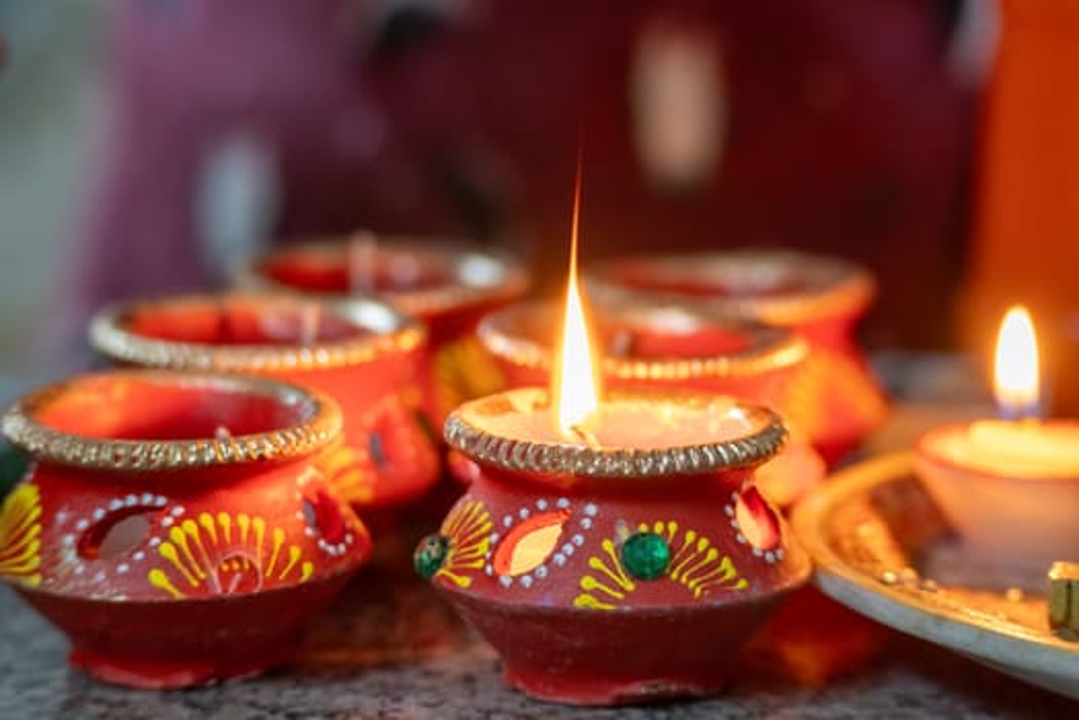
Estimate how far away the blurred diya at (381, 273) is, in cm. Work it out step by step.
Opposite edges: (290, 243), (500, 388)
Real span ≈ 5.5 cm
Span in the image = √((500 − 290)² + (388 − 243)²) = 255 px
Focal length ≈ 3170 px
Distance from the camera = focal length × real span / span in the image = 3170 × 5.5 / 255 = 68.4 cm
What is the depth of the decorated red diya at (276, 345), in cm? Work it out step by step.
Opposite edges: (120, 303), (432, 487)
Real span ≈ 6.6 cm
Span in the image = √((432 − 120)² + (487 − 303)²) = 362 px
Distance from the camera = focal length × real span / span in the image = 3170 × 6.6 / 362 = 57.8 cm
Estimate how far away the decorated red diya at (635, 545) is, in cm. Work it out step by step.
Opposite edges: (414, 550), (806, 552)
Real span ≈ 6.3 cm
Span in the image = √((806 − 414)² + (552 − 550)²) = 392 px
Distance from the camera = focal length × real span / span in the image = 3170 × 6.3 / 392 = 50.9 cm
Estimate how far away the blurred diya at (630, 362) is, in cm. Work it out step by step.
Opposite edges: (483, 318), (825, 471)
Real span ≈ 7.0 cm
Span in the image = √((825 − 483)² + (471 − 318)²) = 375 px
Distance from the camera = focal length × real span / span in the image = 3170 × 7.0 / 375 = 59.2 cm
